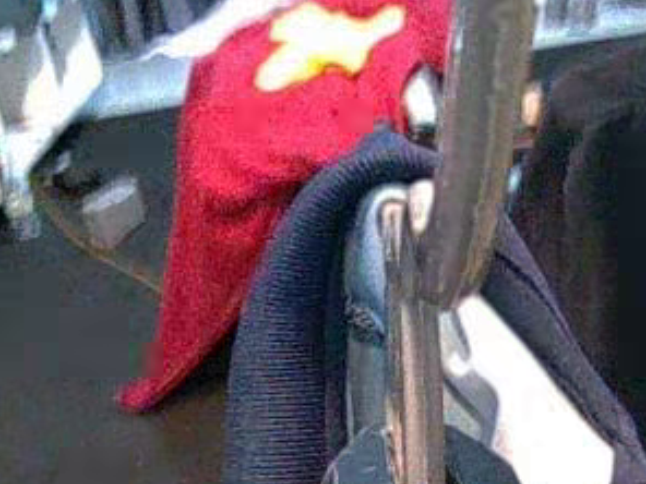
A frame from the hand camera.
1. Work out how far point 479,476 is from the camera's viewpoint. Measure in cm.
Around 8.6 cm.
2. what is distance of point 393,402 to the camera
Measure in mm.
Depth: 89 mm.
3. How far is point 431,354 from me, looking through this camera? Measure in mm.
88 mm from the camera.
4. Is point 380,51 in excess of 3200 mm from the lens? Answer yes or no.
no
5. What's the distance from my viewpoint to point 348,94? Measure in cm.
Maybe 142.6 cm.
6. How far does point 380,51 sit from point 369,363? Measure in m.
It comes to 1.381 m.
